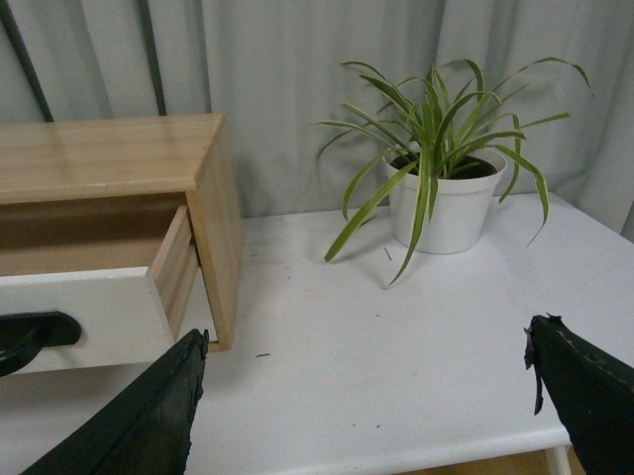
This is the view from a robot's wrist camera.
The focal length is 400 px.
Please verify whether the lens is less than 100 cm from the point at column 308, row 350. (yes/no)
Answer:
yes
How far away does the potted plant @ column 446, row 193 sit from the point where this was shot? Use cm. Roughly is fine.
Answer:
54 cm
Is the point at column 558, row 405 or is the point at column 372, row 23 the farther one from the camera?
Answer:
the point at column 372, row 23
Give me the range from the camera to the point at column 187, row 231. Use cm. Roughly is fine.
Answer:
35 cm
